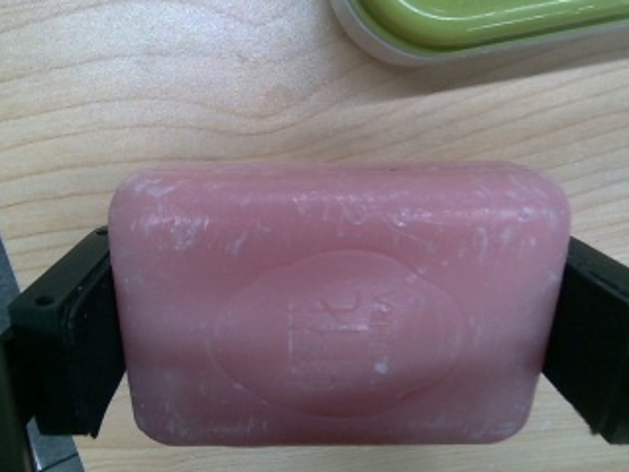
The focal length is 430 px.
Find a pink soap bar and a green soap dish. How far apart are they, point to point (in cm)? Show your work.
Pink soap bar: at (339, 290), depth ≈ 7.1 cm
Green soap dish: at (413, 32), depth ≈ 8.5 cm
Offset across the image ≈ 5.3 cm
Depth offset = 8.5 - 7.1 = 1.4 cm
Total distance = sqrt(offset across the image^2 + depth offset^2) = sqrt(5.3^2 + 1.4^2) = 5.5 cm
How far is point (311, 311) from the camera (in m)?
0.072
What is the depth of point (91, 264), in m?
0.078
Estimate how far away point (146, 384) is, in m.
0.079
